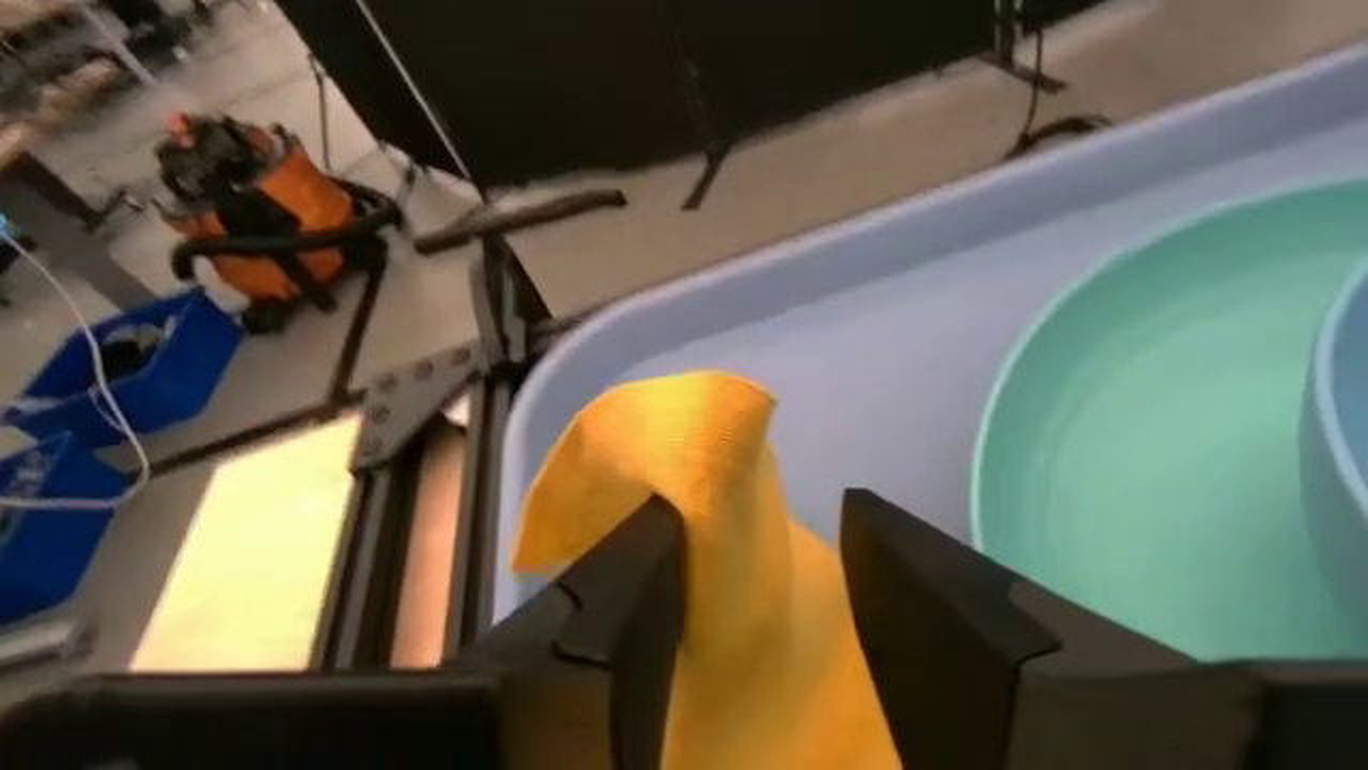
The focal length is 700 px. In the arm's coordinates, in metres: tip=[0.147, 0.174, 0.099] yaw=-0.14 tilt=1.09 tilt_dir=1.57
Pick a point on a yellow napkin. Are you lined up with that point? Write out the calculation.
Yellow napkin: at (685, 460)
Where the gripper would land if lowered vertically: (753, 513)
Gap right in the image ≈ -0.007 m
Gap up in the image ≈ 0.003 m
Image right, in the arm's axes = (cos(yaw), sin(yaw)) = (cos(-0.14), sin(-0.14)) = (0.990, -0.140)
Image up, in the arm's axes = (-sin(yaw), cos(yaw)) = (0.140, 0.990)
Move = gap right * image right + gap up * image up = -0.007 * (0.990, -0.140) + 0.003 * (0.140, 0.990) = (-0.007, 0.004) m
Target = tip + move = (0.147, 0.174) + (-0.007, 0.004) = (0.140, 0.178) m
Length of the move = sqrt((-0.007)^2 + 0.004^2) = 0.008 m
Lined up (within 0.02 m)? 0.008 < 0.02, so yes
